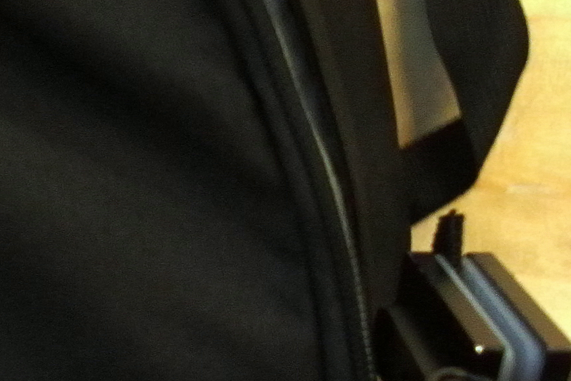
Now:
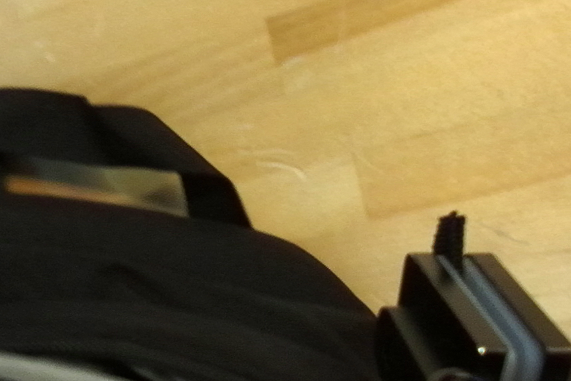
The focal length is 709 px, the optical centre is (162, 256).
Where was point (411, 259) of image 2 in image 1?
on the gripper
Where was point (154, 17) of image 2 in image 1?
out of view
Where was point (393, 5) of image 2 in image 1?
out of view
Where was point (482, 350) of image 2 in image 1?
on the gripper
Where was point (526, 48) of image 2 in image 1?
out of view
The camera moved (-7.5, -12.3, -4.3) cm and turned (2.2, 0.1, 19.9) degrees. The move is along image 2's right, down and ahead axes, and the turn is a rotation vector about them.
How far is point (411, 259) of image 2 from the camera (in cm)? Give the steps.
Same point in image 1: it moves with the camera, so can't triangulate
Estimated depth: about 15.4 cm
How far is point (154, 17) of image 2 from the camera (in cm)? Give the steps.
Same point in image 1: out of view, so can't triangulate
Estimated depth: about 26.7 cm
